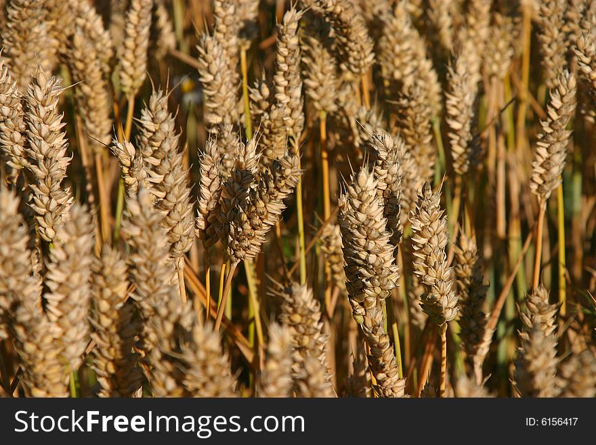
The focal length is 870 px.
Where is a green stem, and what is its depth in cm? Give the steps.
Position in the image: (254, 301)
Opposite edges: (247, 259), (260, 347)
Span in pixels = sqrt((260 - 247)^2 + (347 - 259)^2) = 89 px
Actual span ≈ 4.3 cm
Distance from the camera = focal length * actual span / span in pixels = 870 * 4.3 / 89 = 42.0 cm
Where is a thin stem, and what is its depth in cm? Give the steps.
Position in the image: (301, 229)
Opposite edges: (299, 154), (303, 284)
Span in pixels = sqrt((303 - 299)^2 + (284 - 154)^2) = 130 px
Actual span ≈ 6.3 cm
Distance from the camera = focal length * actual span / span in pixels = 870 * 6.3 / 130 = 42.2 cm
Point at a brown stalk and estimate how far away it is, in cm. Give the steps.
Position in the image: (538, 244)
Opposite edges: (534, 288), (544, 201)
Span in pixels = sqrt((544 - 534)^2 + (288 - 201)^2) = 88 px
Actual span ≈ 4.2 cm
Distance from the camera = focal length * actual span / span in pixels = 870 * 4.2 / 88 = 41.5 cm
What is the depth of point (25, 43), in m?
0.44
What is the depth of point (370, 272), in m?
0.35
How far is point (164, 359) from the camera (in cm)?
31.5
